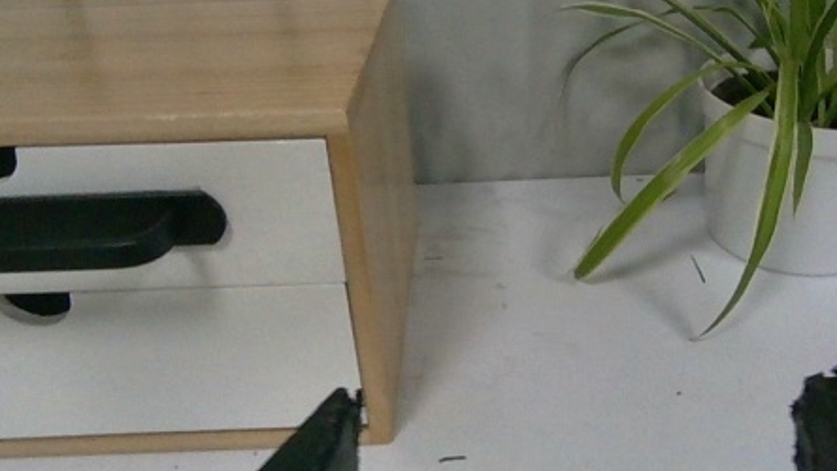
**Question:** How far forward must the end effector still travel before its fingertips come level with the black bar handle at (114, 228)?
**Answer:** 21 cm

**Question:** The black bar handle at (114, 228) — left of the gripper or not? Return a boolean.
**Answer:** true

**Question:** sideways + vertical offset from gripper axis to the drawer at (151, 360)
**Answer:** left by 18 cm; down by 19 cm

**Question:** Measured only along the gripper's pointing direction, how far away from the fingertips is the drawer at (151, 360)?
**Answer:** 23 cm

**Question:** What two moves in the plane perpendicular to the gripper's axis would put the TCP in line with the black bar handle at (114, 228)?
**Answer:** left by 17 cm; down by 9 cm

